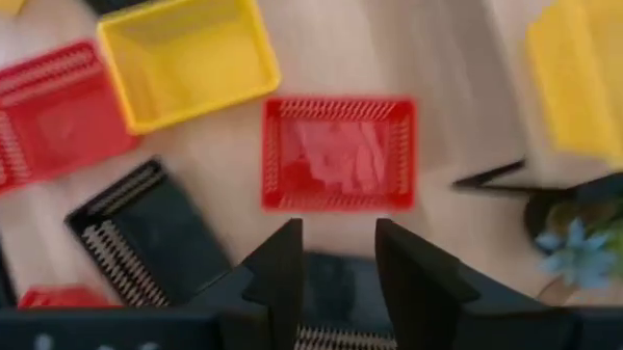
Estimate how far the red basket at (338, 154) lies from the spot at (122, 41) in the physical scene. Roughly is fine. Answer: 10 inches
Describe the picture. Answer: A blurry view past dark gripper fingers shows red, yellow and black baskets on a pale surface, with a bluish succulent-like plant at the right.
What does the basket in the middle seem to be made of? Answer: It seems to be made of plastic.
distance camera the red basket at (338, 154)
Roughly is fine. Answer: 15 inches
